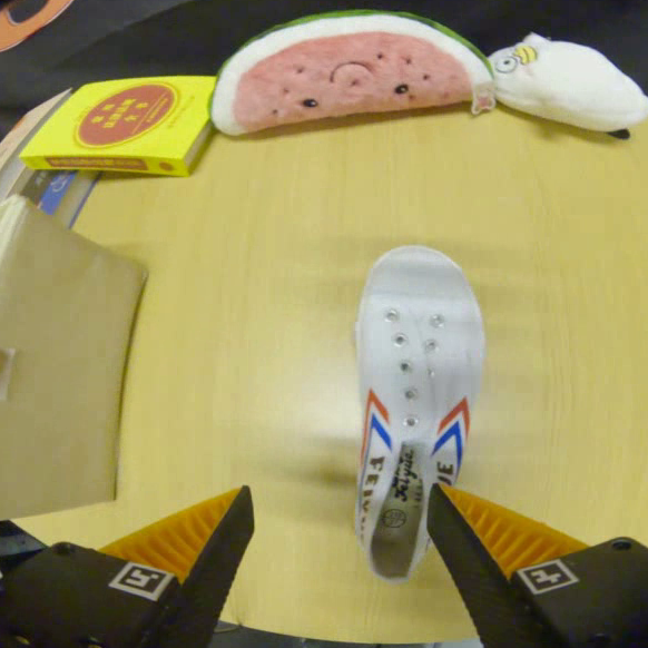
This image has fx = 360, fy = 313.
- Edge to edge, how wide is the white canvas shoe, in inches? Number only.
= 2.4
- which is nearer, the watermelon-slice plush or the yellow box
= watermelon-slice plush
